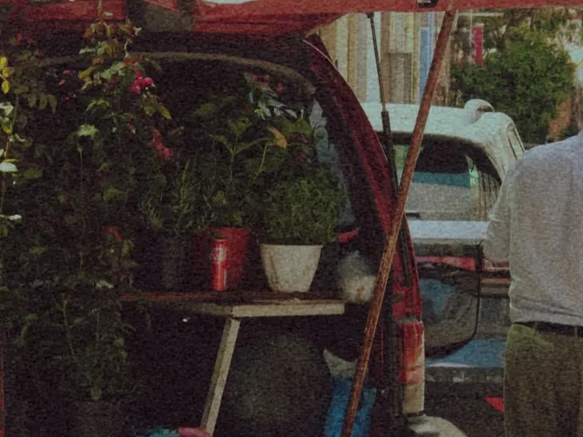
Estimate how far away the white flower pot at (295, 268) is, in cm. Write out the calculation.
Edge pixels: (260, 254), (321, 254)
Actual size ~ 19.9 cm
Size in pixels = 321 - 260 = 61 px
Focal length ~ 1740 px
Depth = focal length * actual size / size in pixels = 1740 * 19.9 / 61 = 567.6 cm
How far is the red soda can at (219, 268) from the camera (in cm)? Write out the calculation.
Edge pixels: (219, 238), (219, 291)
Actual size ~ 17.0 cm
Size in pixels = 291 - 238 = 53 px
Depth = focal length * actual size / size in pixels = 1740 * 17.0 / 53 = 558.1 cm
